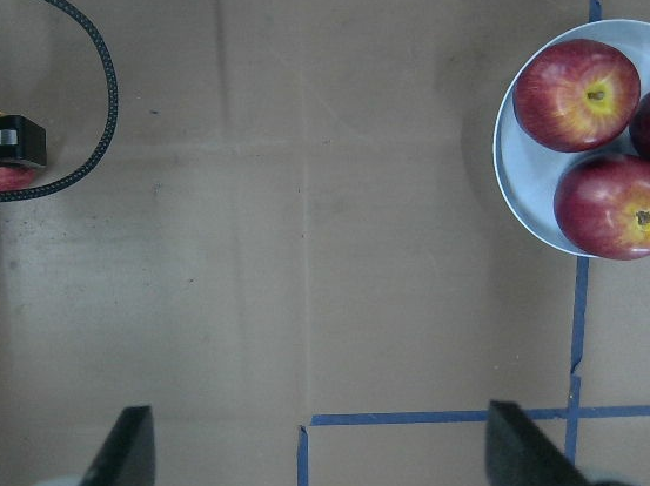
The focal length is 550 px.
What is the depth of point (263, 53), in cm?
43.0
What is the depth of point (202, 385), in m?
0.47
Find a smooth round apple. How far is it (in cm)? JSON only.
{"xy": [577, 90], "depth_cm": 36.5}
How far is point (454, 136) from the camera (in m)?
0.44
